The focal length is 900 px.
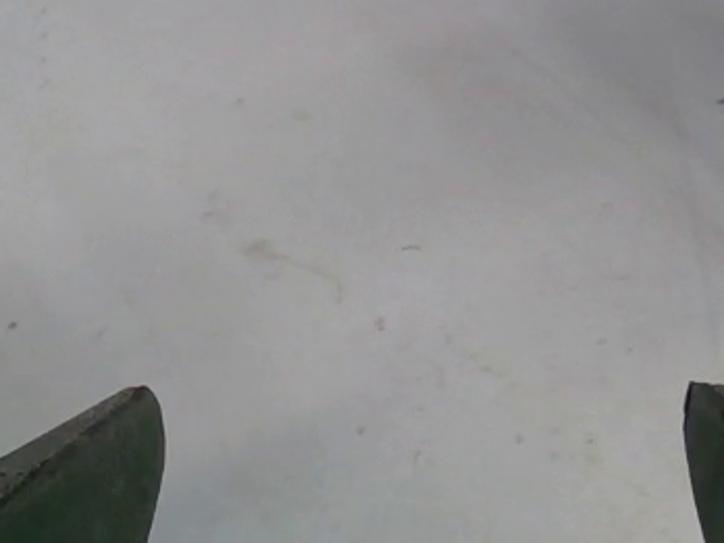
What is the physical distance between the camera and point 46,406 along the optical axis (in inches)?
11.16

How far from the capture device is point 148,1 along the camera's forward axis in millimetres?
402

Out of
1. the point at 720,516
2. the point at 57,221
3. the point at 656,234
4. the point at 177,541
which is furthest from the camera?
the point at 656,234

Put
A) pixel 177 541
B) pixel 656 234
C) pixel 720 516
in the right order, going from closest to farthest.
pixel 720 516
pixel 177 541
pixel 656 234

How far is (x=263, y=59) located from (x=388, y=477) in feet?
0.641

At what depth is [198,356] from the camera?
30.0 cm

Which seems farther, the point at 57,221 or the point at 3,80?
the point at 3,80

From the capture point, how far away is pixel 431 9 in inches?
16.75

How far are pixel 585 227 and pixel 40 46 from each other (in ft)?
0.766

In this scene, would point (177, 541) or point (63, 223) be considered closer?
point (177, 541)

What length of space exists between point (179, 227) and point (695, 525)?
0.207 metres

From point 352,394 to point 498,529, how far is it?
0.212 ft

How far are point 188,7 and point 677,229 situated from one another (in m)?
0.232

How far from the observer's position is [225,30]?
0.398 m

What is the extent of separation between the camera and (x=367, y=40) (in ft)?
1.331

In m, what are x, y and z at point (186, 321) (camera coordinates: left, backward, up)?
(0.059, -0.308, -0.017)

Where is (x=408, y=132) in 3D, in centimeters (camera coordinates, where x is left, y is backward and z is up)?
(-2.0, -37.5, 5.8)

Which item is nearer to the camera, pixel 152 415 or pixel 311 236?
pixel 152 415

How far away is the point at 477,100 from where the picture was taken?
15.42 inches

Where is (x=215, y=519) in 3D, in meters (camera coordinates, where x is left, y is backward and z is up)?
(0.043, -0.268, -0.074)

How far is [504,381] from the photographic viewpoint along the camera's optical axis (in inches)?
12.14

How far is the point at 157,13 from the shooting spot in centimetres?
39.8

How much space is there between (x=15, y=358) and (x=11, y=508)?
20.7 centimetres
